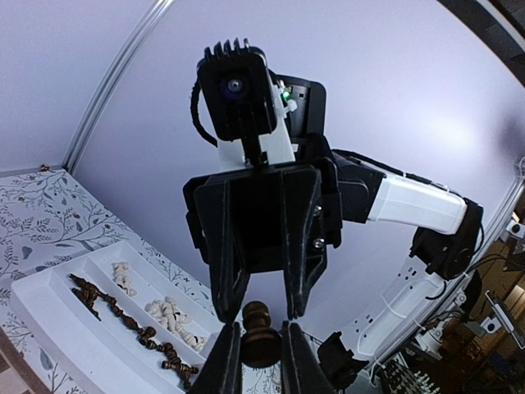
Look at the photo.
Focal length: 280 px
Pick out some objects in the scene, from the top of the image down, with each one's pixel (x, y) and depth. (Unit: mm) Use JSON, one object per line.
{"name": "white chess piece", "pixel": [166, 307], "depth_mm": 444}
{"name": "white chess piece", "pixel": [153, 308], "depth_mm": 422}
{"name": "white chess piece", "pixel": [171, 323], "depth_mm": 416}
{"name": "white chess piece", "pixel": [198, 343], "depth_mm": 416}
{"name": "white divided tray", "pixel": [104, 356], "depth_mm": 290}

